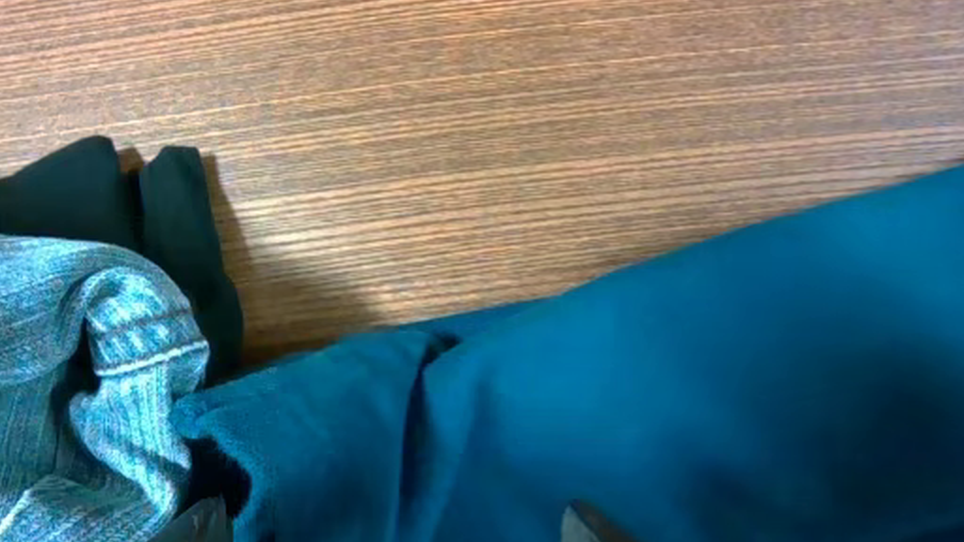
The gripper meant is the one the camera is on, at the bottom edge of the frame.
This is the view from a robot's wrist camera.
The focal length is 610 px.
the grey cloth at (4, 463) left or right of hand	Left
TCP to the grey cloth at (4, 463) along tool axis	1.7 centimetres
